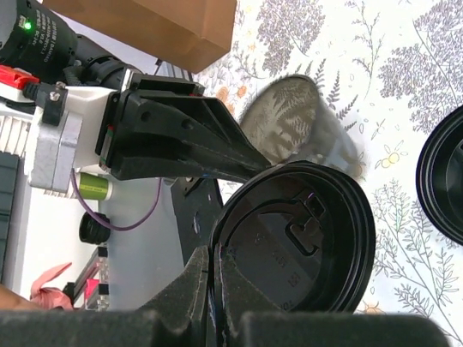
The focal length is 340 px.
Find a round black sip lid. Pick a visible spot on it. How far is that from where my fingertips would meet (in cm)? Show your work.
Where the fingertips would meet: pixel (213, 252), depth: about 14.9 cm
Round black sip lid: pixel (453, 171), depth: about 22.3 cm
Forward = object depth - fingertip depth = 22.3 - 14.9 = 7.4 cm
Right of the fingertips: about 16.0 cm
Down from the fingertips: about -4.4 cm
Straight-line distance = sqrt(forward^2 + right^2 + down^2) = sqrt(7.4^2 + 16.0^2 + (-4.4)^2) = 18.2 cm
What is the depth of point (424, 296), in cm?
25.5
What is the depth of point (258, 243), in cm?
15.6
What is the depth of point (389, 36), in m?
0.314
